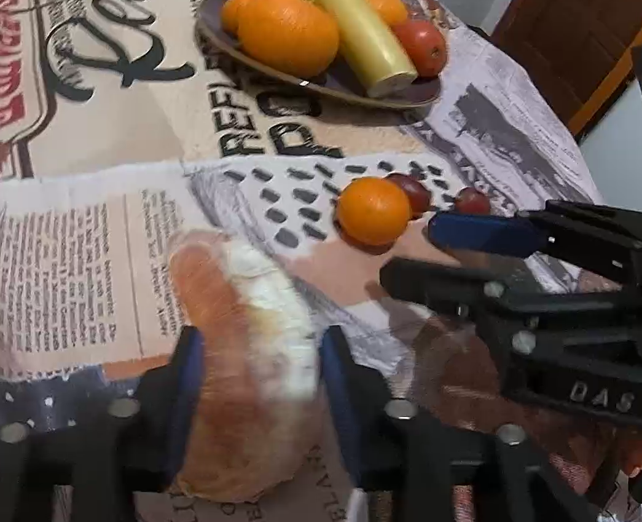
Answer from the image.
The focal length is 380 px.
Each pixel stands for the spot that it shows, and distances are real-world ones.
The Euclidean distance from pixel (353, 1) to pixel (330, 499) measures 269 mm.
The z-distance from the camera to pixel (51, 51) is 172 mm.
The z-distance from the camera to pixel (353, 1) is 207 mm.
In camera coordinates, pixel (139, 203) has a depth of 152 mm.
